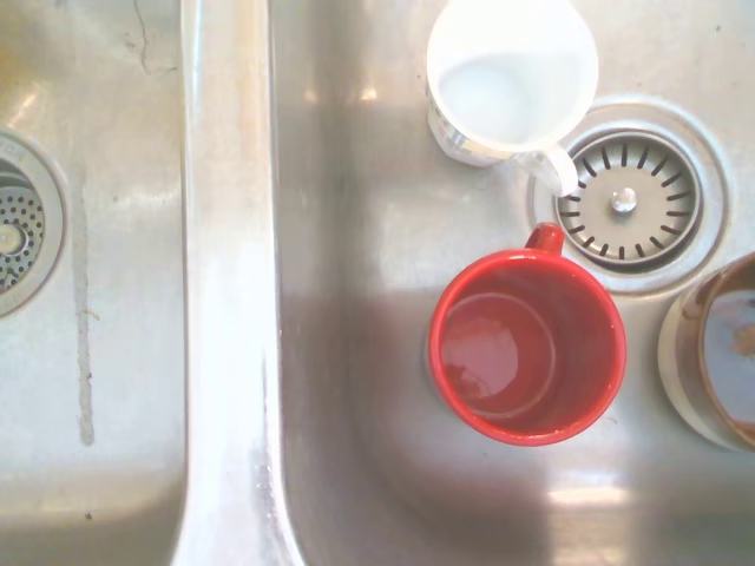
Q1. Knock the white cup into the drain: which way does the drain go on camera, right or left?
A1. right

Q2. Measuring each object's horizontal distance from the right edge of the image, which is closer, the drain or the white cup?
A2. the drain

